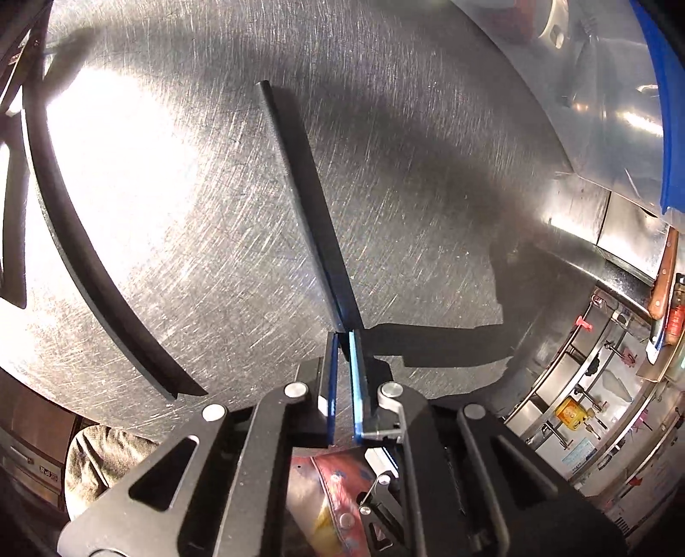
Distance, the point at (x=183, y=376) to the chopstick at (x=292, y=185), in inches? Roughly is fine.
5in or so.

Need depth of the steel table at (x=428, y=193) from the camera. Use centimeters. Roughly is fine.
The depth is 12cm.

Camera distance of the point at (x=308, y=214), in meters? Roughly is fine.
Looks like 0.11m.

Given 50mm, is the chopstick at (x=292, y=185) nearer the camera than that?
No

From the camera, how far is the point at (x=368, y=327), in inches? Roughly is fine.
6in, roughly.

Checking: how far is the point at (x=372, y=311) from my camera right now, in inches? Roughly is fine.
Roughly 6in from the viewpoint.

